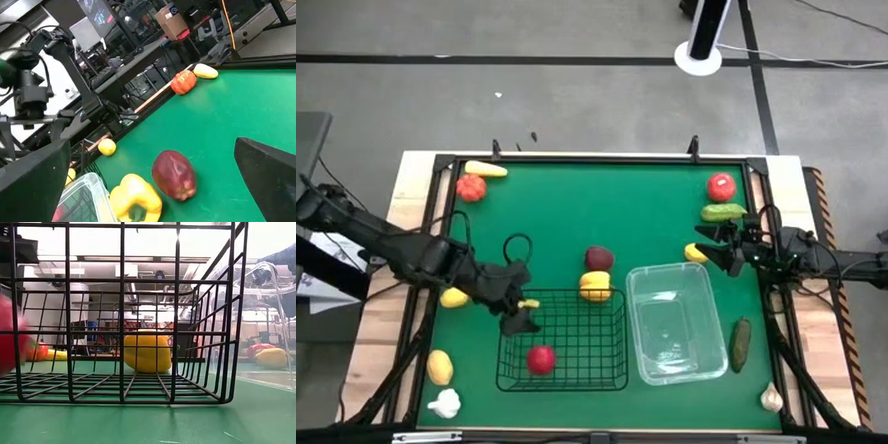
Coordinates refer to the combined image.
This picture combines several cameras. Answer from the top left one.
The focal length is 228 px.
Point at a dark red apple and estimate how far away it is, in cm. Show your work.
Position in the image: (173, 176)
Opposite edges: (156, 156), (193, 194)
Size in the image = √((193 − 156)² + (194 − 156)²) = 53 px
True size ≈ 7.9 cm
Distance from the camera = focal length × true size / size in the image = 228 × 7.9 / 53 = 34.0 cm
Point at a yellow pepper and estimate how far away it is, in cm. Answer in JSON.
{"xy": [134, 200], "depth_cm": 32.4}
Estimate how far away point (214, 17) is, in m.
2.315
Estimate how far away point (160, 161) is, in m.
0.359
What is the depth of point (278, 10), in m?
3.063
